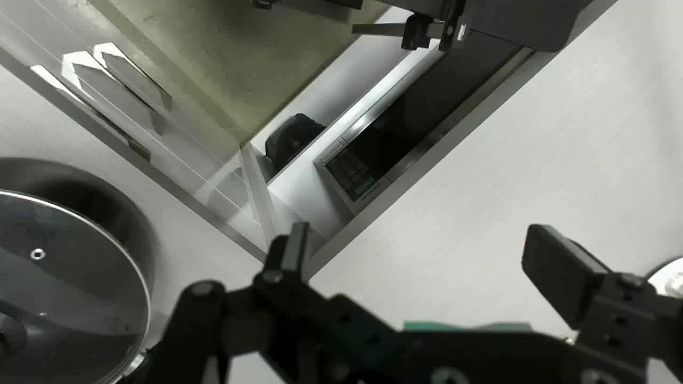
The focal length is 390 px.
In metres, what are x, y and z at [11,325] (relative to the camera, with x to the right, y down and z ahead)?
(-0.291, 0.116, 0.344)

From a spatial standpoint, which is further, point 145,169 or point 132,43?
point 132,43

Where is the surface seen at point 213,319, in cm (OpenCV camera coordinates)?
(-3.2, 3.1, 9.6)

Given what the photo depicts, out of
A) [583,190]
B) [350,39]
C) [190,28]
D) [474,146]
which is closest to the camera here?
[474,146]

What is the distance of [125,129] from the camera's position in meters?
0.494

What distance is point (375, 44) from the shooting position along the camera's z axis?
129.0 cm

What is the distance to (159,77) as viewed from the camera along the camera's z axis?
109.5 cm

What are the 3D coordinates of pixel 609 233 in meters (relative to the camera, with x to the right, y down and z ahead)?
(0.475, 0.071, 0.701)

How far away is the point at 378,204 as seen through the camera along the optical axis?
0.569 m

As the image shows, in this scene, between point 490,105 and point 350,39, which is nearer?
point 490,105

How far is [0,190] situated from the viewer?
0.304 m

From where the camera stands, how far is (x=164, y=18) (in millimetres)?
1165

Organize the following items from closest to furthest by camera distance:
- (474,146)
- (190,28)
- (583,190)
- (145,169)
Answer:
(145,169) < (474,146) < (583,190) < (190,28)

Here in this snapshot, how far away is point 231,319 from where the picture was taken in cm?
10.6

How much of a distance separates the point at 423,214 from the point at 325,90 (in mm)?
811

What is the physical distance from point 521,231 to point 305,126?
67.9 centimetres

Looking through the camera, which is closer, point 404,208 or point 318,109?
point 404,208

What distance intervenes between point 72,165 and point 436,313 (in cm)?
55.1

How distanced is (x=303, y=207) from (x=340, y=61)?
60.6 centimetres

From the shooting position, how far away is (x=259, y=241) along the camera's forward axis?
22.99 inches

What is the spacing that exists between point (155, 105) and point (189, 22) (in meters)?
0.614

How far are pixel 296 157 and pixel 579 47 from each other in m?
0.586

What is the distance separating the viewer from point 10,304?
0.337 metres
